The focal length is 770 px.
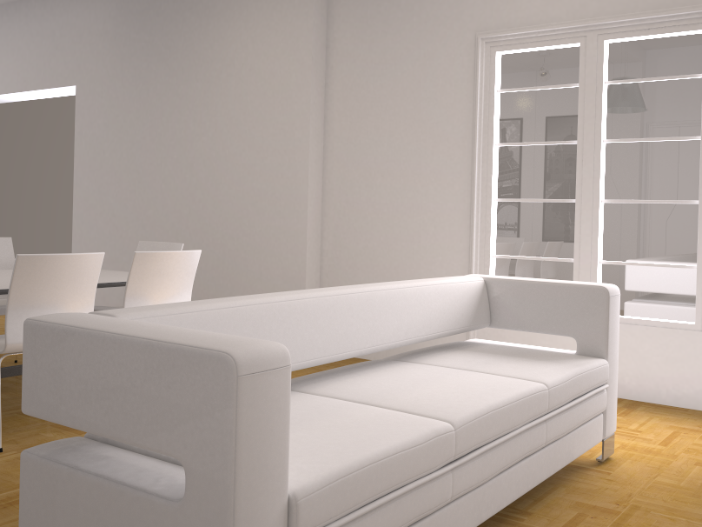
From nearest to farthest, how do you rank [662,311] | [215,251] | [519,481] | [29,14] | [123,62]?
[519,481] < [662,311] < [215,251] < [123,62] < [29,14]

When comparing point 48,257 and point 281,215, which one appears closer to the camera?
point 48,257

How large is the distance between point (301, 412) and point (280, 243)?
13.7 ft

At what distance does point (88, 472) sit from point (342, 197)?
4.57m

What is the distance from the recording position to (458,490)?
2.44 meters

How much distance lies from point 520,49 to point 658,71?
0.99m

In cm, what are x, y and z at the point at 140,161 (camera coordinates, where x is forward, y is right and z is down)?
(760, -206, -100)

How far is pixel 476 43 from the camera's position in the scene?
18.2 feet

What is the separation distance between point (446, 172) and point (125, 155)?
3.57 m

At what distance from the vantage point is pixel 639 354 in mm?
4961

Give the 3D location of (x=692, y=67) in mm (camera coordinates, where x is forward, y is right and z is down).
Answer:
(4730, 2165, -1240)

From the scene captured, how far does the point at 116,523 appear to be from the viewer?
1.88 meters

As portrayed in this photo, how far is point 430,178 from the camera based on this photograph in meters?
5.85

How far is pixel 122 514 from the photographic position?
187cm

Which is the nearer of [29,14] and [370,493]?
[370,493]

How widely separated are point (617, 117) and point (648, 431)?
2.06 meters

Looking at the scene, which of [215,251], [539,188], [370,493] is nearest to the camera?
[370,493]

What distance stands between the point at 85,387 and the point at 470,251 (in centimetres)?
403

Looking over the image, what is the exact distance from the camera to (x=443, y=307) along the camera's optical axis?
3.58 meters

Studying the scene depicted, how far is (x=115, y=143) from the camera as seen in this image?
783 centimetres

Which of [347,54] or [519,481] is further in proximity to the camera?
[347,54]

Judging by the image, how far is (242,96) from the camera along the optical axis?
6.76 meters

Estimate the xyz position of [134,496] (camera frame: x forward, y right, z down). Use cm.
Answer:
(184, -50, 54)
